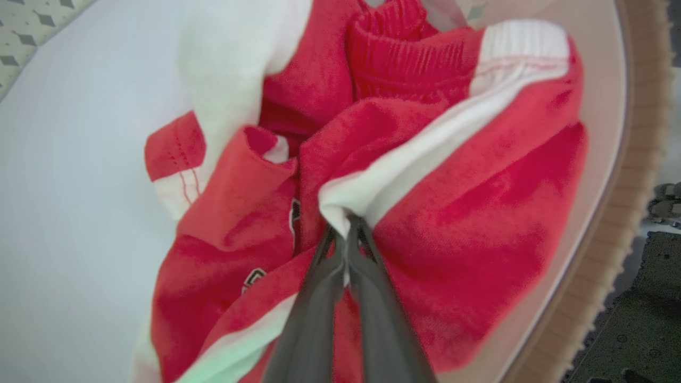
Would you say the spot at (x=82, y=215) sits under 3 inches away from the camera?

no

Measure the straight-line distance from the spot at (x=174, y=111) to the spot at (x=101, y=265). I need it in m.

Looks like 0.092 meters.

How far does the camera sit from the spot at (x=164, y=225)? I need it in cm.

The spot at (x=164, y=225) sits about 14.0 centimeters away.

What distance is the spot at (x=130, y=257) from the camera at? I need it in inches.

Somewhere near 5.4 inches.

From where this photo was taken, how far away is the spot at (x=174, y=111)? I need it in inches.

5.4 inches, roughly.

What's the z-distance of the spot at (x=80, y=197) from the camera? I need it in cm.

That's 12.9 centimeters.

